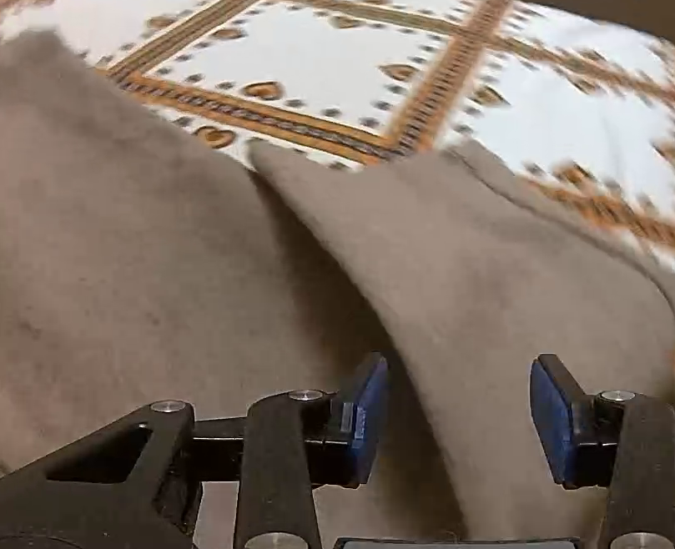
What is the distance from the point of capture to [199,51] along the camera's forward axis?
41.8 cm

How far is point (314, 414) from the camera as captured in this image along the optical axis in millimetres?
96

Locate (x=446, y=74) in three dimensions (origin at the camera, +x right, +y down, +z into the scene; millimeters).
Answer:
(74, -141, 417)

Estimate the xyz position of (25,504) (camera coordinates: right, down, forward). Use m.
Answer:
(-0.039, 0.028, 0.065)

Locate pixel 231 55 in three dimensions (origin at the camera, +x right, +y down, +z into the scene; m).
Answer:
(-0.079, -0.151, 0.417)

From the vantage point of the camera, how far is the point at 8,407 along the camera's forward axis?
20.6cm

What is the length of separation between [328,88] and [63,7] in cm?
27.0

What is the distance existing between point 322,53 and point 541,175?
188 millimetres

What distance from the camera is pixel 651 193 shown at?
1.102 feet

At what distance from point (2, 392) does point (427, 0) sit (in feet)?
1.557

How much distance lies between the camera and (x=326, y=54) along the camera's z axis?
426 mm

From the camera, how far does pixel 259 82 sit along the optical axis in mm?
392

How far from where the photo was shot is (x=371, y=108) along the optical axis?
1.237ft

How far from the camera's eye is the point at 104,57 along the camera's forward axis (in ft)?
1.336

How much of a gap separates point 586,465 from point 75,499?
2.82 inches

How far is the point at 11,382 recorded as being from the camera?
0.698 feet

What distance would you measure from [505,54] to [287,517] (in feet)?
1.482
